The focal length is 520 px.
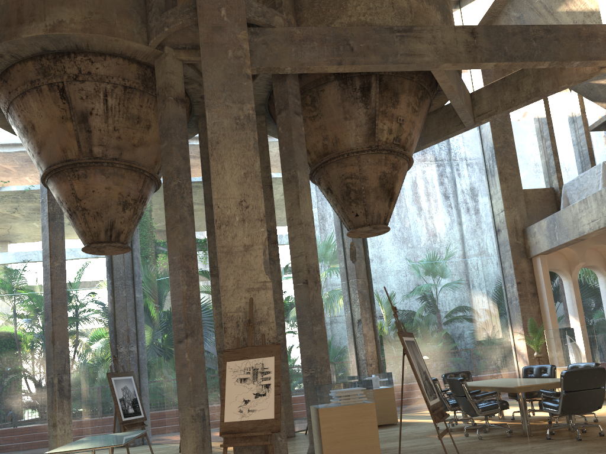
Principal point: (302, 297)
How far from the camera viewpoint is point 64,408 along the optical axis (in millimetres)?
9950

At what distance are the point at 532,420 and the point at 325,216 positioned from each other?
139 ft

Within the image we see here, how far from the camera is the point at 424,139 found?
36.4ft

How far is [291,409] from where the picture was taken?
9.90 m

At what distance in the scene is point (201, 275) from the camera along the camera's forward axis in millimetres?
46396

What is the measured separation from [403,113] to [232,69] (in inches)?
141

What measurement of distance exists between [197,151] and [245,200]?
42604 millimetres

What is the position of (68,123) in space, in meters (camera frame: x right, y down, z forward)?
(-3.68, -2.72, 8.16)

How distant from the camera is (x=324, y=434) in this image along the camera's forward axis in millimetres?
6500

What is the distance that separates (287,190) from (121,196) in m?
2.84

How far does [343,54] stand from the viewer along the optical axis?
25.9ft

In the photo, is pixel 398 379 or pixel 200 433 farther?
pixel 398 379

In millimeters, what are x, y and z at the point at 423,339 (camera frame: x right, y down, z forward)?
(11139, 3922, 48103)

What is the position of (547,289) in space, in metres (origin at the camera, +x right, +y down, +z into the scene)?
(5.68, -0.18, 12.07)

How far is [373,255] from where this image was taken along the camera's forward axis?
52.3 metres

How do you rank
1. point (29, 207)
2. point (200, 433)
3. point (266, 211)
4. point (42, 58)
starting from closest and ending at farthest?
point (200, 433) < point (42, 58) < point (266, 211) < point (29, 207)

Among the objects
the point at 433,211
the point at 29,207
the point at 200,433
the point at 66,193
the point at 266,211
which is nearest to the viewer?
the point at 200,433

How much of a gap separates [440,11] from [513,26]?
124 cm

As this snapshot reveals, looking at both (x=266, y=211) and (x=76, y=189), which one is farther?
(x=266, y=211)

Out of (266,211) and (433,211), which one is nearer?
(266,211)

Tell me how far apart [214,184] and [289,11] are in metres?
3.64

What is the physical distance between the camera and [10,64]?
8.01 meters

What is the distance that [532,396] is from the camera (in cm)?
859
